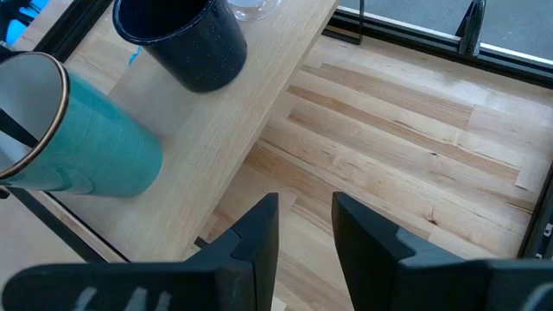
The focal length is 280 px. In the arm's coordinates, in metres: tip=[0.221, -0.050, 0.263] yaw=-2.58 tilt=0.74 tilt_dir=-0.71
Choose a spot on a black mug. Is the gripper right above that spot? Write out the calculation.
Black mug: at (186, 43)
Where the gripper would land: (347, 239)
Offset right in the picture ≈ -0.106 m
Offset up in the picture ≈ 0.142 m
Picture right, in the arm's axes = (cos(yaw), sin(yaw)) = (cos(-2.58), sin(-2.58)) = (-0.846, -0.533)
Picture up, in the arm's axes = (-sin(yaw), cos(yaw)) = (0.533, -0.846)
Move = offset right × picture right + offset up × picture up = -0.106 × (-0.846, -0.533) + 0.142 × (0.533, -0.846) = (0.165, -0.064) m
New position = tip + move = (0.221, -0.050) + (0.165, -0.064) = (0.386, -0.114) m
Length of the move = √(0.165² + (-0.064)²) = 0.177 m
Lined up (within 0.02 m)? 0.177 ≥ 0.02, so no
